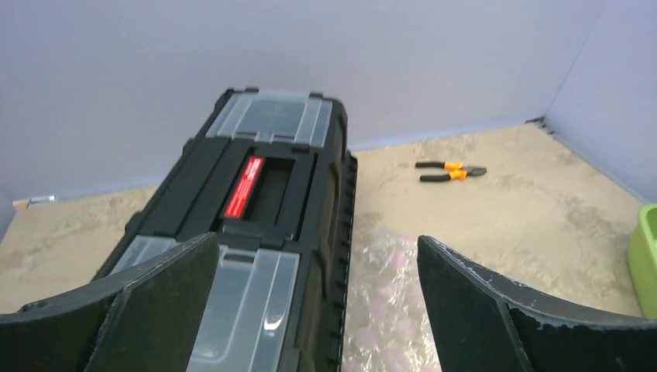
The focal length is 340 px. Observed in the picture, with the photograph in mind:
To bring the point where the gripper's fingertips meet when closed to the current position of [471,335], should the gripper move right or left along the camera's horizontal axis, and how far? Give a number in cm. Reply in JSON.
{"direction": "right", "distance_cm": 4.5}

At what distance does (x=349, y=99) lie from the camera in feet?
2.177

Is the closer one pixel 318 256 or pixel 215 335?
pixel 215 335

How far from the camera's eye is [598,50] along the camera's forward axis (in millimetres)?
733

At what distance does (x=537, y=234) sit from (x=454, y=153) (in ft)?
0.791

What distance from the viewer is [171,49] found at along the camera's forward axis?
0.509 metres

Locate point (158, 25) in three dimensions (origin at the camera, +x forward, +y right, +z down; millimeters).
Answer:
(483, -254, -236)

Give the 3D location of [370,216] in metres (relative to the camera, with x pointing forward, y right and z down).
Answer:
(0.589, 0.067, 0.051)

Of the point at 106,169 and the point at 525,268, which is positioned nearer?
the point at 525,268

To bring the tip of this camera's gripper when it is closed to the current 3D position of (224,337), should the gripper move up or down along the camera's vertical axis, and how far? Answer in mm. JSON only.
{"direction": "down", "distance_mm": 75}

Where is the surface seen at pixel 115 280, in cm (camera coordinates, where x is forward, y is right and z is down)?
(9.0, -5.9, 2.5)

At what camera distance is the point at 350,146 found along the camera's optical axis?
74.1 centimetres

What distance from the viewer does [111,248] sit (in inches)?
20.42

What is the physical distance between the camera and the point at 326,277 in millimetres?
306

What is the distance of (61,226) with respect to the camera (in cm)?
54.6

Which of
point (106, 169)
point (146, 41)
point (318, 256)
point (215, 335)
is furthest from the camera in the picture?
point (106, 169)

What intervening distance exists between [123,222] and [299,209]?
15.99 inches

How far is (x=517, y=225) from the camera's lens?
0.585 metres

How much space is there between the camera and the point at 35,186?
58.5cm

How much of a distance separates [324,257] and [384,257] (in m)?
0.247

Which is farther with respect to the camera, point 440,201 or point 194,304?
point 440,201

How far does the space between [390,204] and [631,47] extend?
59.7cm

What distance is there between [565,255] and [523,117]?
1.458ft

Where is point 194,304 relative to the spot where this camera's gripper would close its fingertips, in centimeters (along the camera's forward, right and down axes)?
(-2.5, -4.4, 1.9)

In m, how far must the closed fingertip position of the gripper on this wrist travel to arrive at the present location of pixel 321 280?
0.161

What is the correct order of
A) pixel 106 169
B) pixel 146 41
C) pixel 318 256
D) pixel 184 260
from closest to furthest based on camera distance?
pixel 184 260 < pixel 318 256 < pixel 146 41 < pixel 106 169

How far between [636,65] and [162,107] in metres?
0.918
